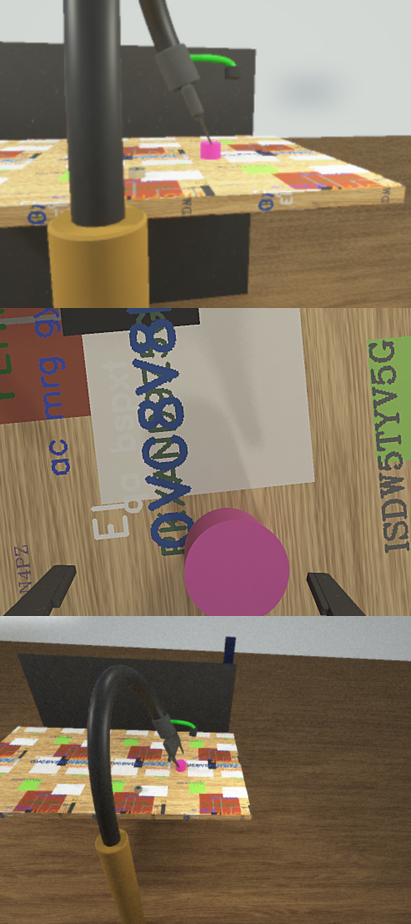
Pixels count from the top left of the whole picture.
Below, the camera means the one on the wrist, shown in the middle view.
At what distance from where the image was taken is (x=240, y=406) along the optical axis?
0.155 m

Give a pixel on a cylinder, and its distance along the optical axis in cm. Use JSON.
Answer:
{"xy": [234, 566], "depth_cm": 12.4}

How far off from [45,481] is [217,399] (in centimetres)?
9.2

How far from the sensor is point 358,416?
0.159 m

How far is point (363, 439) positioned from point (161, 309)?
118 millimetres

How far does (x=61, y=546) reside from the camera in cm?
15.0

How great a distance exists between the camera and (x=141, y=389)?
15.2 cm

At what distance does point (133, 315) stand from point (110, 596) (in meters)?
0.137

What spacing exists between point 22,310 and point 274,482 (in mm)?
146

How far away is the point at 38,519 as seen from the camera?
5.87 inches

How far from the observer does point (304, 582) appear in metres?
0.158

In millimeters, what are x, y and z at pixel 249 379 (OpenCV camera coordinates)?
(22, -40, 155)

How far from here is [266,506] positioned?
156mm

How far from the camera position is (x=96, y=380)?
151 millimetres

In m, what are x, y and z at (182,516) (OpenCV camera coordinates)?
(-0.011, 0.027, 0.154)
